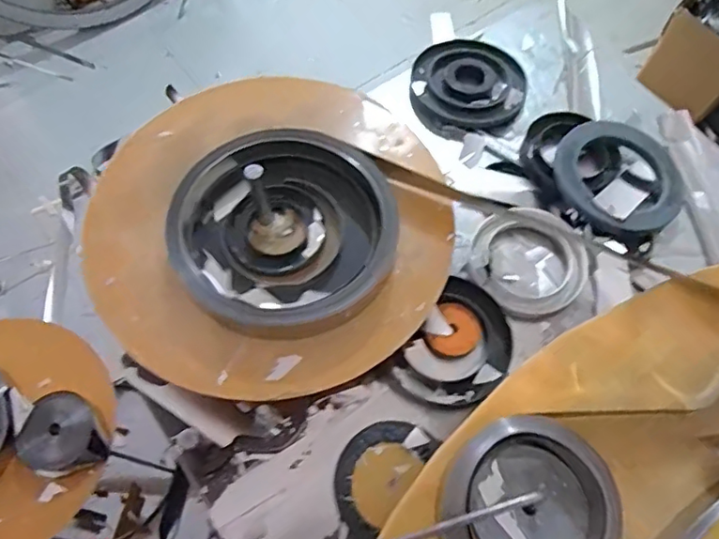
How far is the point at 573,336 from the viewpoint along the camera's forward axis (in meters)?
0.548

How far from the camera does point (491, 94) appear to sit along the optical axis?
75.8 centimetres

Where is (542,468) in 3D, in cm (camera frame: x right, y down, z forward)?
(15.9, 17.3, 49.0)

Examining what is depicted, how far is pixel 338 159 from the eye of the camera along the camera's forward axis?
60.7 centimetres

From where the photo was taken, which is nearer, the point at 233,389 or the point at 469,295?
the point at 233,389

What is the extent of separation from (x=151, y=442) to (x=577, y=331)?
1.047 metres

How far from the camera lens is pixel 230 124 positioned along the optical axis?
674 millimetres

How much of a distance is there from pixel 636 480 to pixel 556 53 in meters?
0.585

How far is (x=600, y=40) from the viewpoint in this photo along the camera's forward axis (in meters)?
1.832

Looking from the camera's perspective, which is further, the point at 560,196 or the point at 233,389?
the point at 560,196

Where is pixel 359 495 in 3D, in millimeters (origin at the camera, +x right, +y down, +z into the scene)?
(0, 220, 546)

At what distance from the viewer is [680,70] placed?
1.610m

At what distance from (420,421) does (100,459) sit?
545mm

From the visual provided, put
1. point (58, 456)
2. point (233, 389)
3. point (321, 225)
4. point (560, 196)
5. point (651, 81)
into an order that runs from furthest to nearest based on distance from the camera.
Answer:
point (651, 81) → point (58, 456) → point (560, 196) → point (321, 225) → point (233, 389)

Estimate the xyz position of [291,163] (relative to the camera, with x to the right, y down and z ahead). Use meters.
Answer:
(-0.074, -0.115, 0.613)

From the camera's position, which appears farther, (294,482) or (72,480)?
(72,480)

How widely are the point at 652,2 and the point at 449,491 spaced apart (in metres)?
1.870

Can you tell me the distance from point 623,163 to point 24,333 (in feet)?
3.244

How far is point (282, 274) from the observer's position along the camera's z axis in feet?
1.897

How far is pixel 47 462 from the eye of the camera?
0.823m

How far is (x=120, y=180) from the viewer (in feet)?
2.092

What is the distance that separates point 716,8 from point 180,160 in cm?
164.6

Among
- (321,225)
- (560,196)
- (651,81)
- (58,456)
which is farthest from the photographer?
(651,81)
